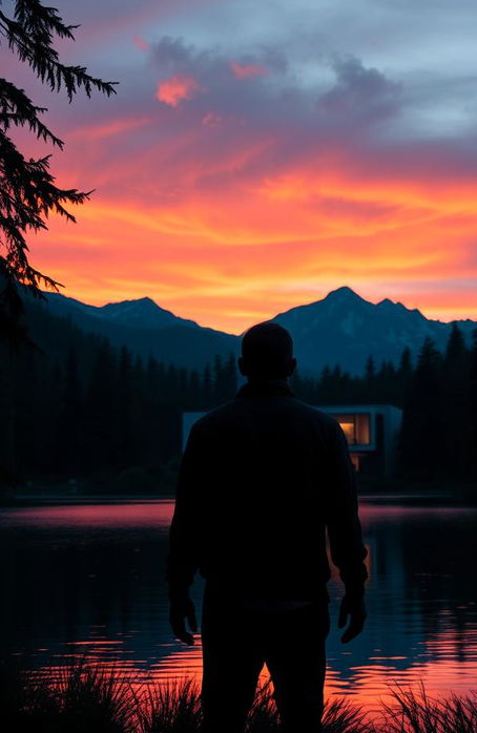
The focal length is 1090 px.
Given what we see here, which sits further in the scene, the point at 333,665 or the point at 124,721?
the point at 333,665

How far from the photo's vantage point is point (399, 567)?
25726 mm

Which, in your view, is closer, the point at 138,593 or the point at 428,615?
the point at 428,615

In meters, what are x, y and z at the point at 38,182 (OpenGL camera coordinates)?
(-2.19, 2.02, -11.96)

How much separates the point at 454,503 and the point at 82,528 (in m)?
26.4

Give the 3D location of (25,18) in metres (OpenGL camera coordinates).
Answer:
(-2.29, 3.76, -11.78)

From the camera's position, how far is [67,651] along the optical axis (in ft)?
46.6

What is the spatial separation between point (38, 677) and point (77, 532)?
103ft

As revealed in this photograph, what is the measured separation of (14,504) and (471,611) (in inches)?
2307

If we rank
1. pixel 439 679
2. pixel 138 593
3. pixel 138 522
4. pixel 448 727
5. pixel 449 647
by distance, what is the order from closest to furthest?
pixel 448 727 < pixel 439 679 < pixel 449 647 < pixel 138 593 < pixel 138 522

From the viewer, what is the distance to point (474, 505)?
57537 millimetres

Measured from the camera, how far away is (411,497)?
76.4 m

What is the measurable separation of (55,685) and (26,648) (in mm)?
7508

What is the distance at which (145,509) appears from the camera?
58.2 meters

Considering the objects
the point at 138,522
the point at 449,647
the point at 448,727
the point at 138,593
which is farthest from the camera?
the point at 138,522

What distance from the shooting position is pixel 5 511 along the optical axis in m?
61.1

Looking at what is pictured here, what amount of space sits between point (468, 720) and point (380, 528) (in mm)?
33070

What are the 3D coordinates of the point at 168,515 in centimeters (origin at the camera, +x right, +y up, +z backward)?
(-324, -690, -5051)

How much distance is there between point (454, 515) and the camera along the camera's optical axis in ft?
155

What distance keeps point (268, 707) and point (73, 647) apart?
8.41 metres

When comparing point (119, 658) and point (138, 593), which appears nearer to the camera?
point (119, 658)

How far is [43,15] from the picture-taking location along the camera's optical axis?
462 inches

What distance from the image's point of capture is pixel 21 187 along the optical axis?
11925 mm
